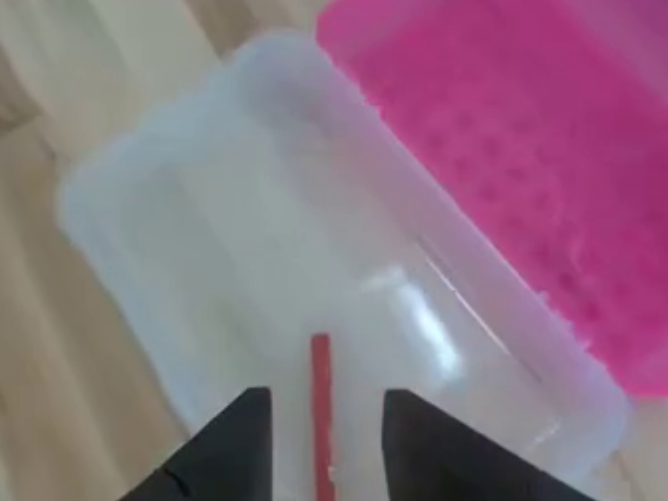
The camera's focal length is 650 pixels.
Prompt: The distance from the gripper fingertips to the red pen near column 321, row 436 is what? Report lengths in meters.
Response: I'd put it at 0.165 m.

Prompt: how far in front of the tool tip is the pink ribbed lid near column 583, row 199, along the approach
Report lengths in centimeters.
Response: Around 18.9 cm forward.

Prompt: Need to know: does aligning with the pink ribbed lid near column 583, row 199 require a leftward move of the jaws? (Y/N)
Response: N

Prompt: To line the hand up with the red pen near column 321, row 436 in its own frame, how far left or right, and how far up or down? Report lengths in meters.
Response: It's 0.012 m right and 0.091 m down.

